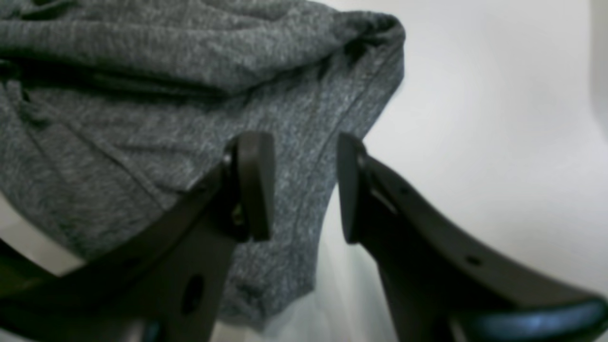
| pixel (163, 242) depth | 6cm |
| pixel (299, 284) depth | 15cm |
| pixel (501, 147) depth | 17cm |
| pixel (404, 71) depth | 17cm |
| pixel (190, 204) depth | 8cm |
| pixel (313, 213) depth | 14cm |
